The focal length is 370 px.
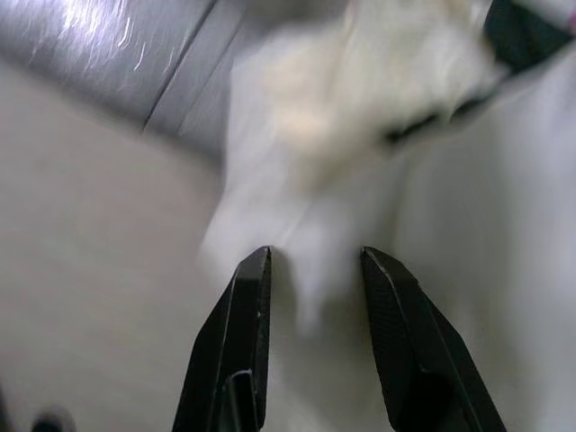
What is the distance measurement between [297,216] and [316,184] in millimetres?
11

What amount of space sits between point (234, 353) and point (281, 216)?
0.05 metres

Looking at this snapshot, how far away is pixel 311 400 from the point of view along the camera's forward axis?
10.2cm

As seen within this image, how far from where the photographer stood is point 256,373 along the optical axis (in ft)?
0.23

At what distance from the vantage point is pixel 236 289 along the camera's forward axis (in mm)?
84

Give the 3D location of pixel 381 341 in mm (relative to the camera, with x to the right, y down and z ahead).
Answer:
(22, 31, 87)

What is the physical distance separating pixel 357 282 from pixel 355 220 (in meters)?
0.02

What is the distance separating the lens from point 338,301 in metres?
0.10

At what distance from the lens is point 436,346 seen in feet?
0.23

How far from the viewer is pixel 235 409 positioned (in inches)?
2.67

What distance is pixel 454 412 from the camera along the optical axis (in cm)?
6.4

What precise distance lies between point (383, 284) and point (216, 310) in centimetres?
3.9

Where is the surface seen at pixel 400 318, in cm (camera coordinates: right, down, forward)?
(2.3, 2.2, 7.6)

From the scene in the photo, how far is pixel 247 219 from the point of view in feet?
0.39

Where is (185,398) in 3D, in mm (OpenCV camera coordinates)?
(-18, 32, 63)

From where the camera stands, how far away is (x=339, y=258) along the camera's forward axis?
10.5 cm

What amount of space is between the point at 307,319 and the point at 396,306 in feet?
0.11

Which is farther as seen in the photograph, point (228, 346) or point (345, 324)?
point (345, 324)

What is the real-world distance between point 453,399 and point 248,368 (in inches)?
1.44
